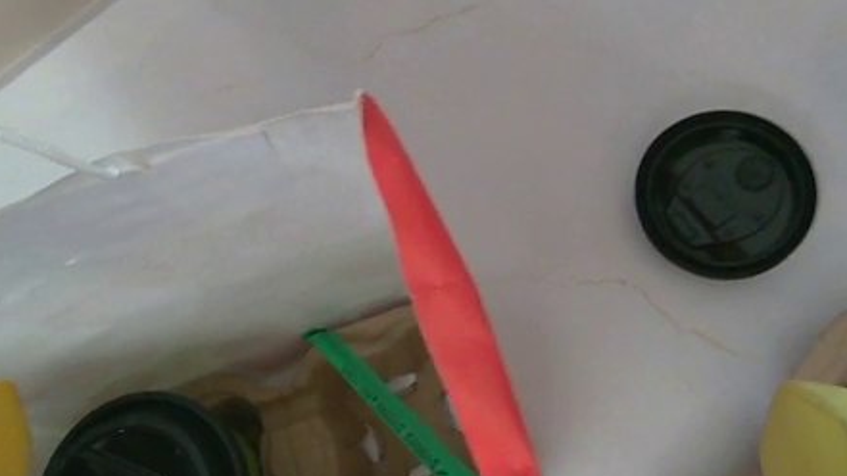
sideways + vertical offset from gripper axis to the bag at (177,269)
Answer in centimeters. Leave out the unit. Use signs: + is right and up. -8.0, -9.5
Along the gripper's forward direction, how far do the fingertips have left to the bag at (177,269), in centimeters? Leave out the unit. 16.3
